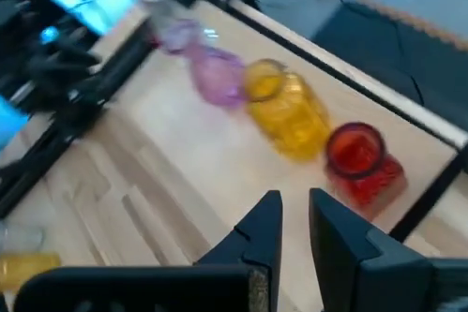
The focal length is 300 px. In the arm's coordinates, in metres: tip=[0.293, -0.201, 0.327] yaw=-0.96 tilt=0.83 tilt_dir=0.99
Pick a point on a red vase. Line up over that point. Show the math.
Red vase: at (363, 164)
Going straight down, the gripper lands at: (370, 257)
Offset right in the image ≈ 0.017 m, after correcting for the viewing angle (in raw pixels, the point is left of the landing spot)
Offset up in the image ≈ 0.063 m
Image right, in the arm's axes = (cos(yaw), sin(yaw)) = (cos(-0.96), sin(-0.96)) = (0.574, -0.819)
Image up, in the arm's axes = (-sin(yaw), cos(yaw)) = (0.819, 0.574)
Move = offset right × image right + offset up × image up = 0.017 × (0.574, -0.819) + 0.063 × (0.819, 0.574) = (0.061, 0.022) m
New position = tip + move = (0.293, -0.201) + (0.061, 0.022) = (0.354, -0.179) m
Length of the move = √(0.061² + 0.022²) = 0.065 m
Lined up to begin with (within 0.02 m)? 0.065 ≥ 0.02, so no
